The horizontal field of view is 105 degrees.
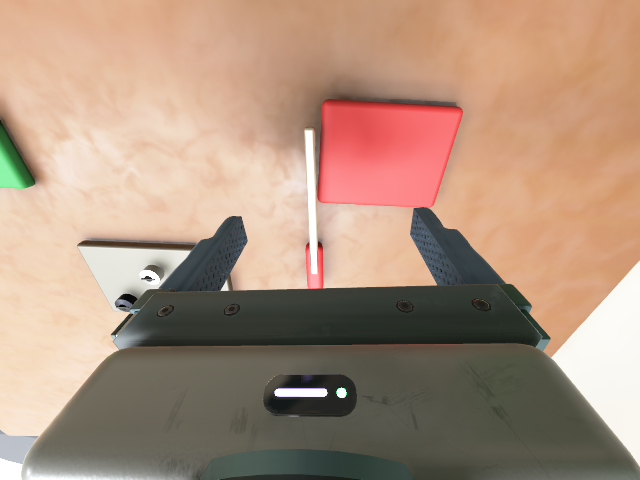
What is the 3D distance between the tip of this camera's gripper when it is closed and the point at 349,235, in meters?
0.149

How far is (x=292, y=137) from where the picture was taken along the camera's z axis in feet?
0.814

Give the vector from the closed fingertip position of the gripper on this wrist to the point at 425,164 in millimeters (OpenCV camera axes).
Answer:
(101, -66, 81)

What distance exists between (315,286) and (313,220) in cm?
10.1

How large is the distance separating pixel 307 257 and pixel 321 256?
0.057 feet

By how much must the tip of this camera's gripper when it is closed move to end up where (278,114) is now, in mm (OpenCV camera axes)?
(-44, -112, 74)

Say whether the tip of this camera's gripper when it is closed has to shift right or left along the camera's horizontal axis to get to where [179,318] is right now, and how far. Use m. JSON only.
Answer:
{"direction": "left", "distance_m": 0.045}

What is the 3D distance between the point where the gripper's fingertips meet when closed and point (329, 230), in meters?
0.141

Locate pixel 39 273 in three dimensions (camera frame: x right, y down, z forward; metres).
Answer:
(-0.391, 0.047, 0.341)

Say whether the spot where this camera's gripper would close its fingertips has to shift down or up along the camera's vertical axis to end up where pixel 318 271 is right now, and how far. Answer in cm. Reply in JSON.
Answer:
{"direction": "down", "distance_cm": 5.0}

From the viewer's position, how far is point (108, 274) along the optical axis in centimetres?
32.4

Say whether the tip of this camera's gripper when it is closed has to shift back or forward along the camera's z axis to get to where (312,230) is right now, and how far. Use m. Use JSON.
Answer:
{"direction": "forward", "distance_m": 0.110}

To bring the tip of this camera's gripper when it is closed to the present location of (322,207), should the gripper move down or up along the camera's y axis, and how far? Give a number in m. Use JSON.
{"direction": "up", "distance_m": 0.028}

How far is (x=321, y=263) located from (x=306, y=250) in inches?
1.04

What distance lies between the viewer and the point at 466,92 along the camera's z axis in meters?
0.228

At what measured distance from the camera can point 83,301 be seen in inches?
14.53

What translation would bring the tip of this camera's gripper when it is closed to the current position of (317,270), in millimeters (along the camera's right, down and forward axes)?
(-7, 48, 141)

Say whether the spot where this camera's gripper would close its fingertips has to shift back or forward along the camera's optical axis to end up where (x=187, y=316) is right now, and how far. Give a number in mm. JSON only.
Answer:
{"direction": "back", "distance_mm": 92}

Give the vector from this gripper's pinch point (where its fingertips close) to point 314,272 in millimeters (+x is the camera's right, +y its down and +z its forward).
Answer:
(-11, 51, 142)

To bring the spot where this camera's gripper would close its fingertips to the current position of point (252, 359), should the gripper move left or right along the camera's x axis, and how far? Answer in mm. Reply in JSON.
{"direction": "left", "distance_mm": 20}
